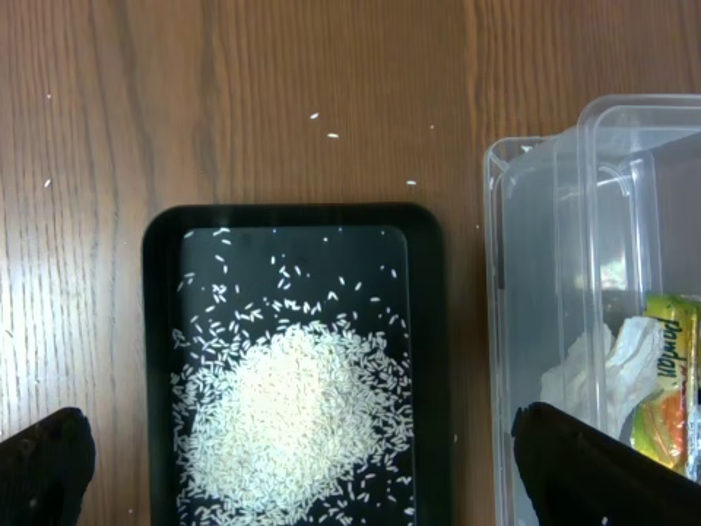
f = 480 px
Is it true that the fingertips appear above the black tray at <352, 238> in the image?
no
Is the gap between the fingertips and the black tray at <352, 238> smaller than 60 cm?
yes
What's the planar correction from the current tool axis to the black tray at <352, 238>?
right: 3.7 cm; down: 5.9 cm
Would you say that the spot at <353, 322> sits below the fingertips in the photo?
no
